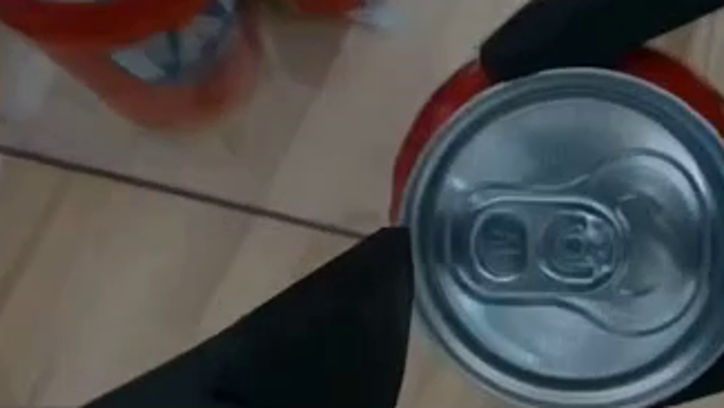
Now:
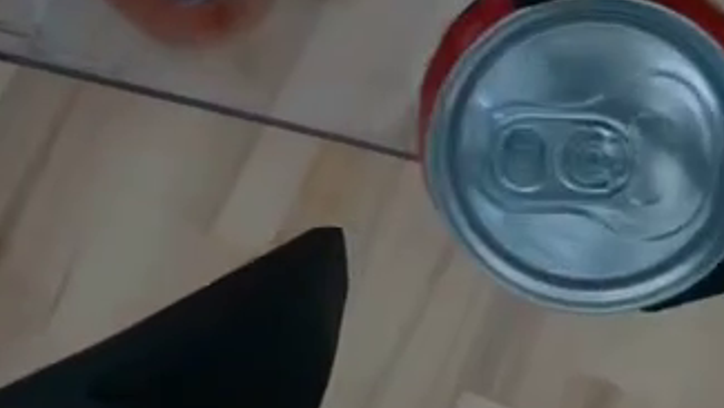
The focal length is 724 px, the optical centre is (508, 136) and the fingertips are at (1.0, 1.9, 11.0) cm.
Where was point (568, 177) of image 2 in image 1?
[551, 266]
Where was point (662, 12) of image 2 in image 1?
[646, 87]
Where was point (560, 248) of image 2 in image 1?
[544, 344]
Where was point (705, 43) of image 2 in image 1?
[692, 120]
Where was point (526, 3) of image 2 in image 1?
[503, 78]
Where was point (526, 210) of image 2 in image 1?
[506, 302]
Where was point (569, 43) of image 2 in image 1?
[548, 120]
